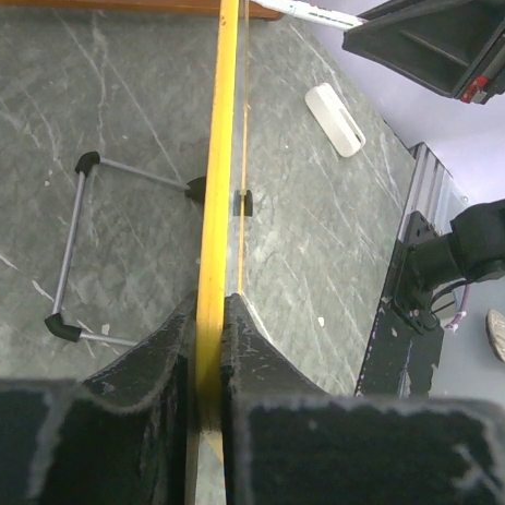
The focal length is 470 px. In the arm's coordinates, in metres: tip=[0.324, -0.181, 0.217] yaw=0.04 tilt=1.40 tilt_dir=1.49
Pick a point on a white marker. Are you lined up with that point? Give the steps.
White marker: at (298, 9)
Where the gripper would land, going straight down: (27, 392)
Offset right in the picture ~ 0.070 m
Offset up in the picture ~ 0.221 m
Picture right, in the arm's axes = (cos(yaw), sin(yaw)) = (cos(0.04), sin(0.04)) = (0.999, 0.040)
Picture up, in the arm's axes = (-sin(yaw), cos(yaw)) = (-0.040, 0.999)
Move = offset right * picture right + offset up * picture up = 0.070 * (0.999, 0.040) + 0.221 * (-0.040, 0.999) = (0.061, 0.224) m
Target = tip + move = (0.324, -0.181) + (0.061, 0.224) = (0.385, 0.043) m
Distance to move = sqrt(0.061**2 + 0.224**2) = 0.232 m
Lined up (within 0.02 m)? 0.232 >= 0.02, so no
